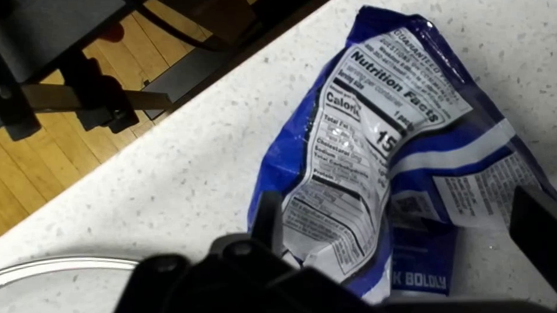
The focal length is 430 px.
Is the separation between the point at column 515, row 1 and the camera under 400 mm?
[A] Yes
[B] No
A

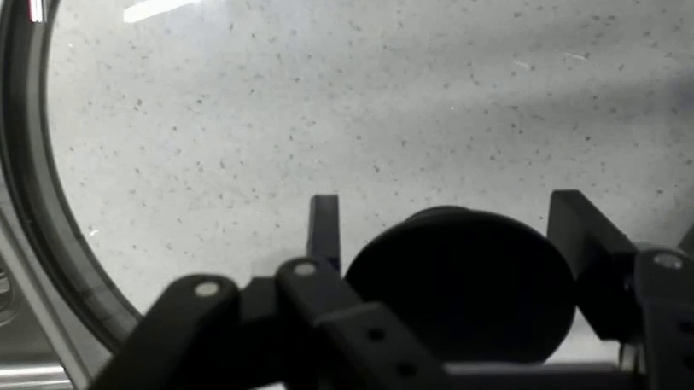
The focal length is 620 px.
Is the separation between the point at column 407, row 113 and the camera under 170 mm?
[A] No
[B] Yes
A

